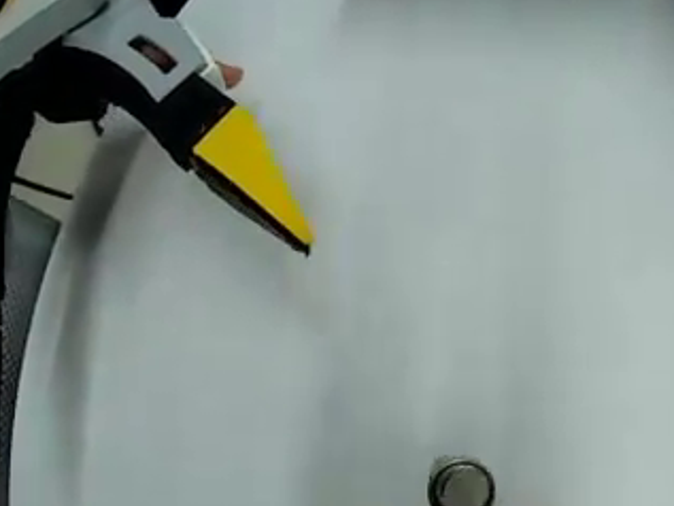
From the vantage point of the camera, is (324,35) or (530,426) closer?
(530,426)

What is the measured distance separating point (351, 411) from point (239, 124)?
0.336 feet

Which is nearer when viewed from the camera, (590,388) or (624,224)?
(590,388)

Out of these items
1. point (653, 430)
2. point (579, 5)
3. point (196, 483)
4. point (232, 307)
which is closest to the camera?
point (653, 430)

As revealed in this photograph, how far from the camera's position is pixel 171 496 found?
0.150m

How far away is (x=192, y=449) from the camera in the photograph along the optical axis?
0.156m

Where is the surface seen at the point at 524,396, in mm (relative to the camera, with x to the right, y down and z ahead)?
(64, 49, 140)

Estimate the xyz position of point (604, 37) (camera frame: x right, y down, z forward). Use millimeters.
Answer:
(152, -142, 220)

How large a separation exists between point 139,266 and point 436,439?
6.02 inches

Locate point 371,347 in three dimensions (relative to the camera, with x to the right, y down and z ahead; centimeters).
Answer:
(1.2, 3.4, 16.0)

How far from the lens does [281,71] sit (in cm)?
24.2

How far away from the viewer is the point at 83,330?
0.633ft

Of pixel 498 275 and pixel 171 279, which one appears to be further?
pixel 171 279

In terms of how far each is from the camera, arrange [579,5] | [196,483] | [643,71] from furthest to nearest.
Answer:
[579,5], [643,71], [196,483]

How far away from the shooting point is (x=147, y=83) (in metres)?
0.136

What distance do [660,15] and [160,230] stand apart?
34.3cm

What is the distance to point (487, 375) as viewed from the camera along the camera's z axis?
5.77 inches

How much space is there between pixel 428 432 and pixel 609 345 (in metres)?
0.075

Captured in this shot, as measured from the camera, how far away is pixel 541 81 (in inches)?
8.13

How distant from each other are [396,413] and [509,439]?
4.0 centimetres

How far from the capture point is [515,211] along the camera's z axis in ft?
0.570

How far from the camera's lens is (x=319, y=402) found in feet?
0.507

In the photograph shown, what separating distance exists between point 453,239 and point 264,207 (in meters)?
0.080
